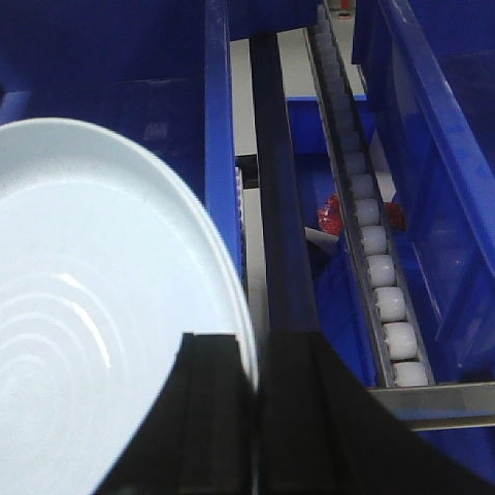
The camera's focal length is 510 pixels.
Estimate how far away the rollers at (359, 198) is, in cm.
49.8
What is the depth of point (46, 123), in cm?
16.7
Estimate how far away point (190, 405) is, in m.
0.091
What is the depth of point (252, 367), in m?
0.109
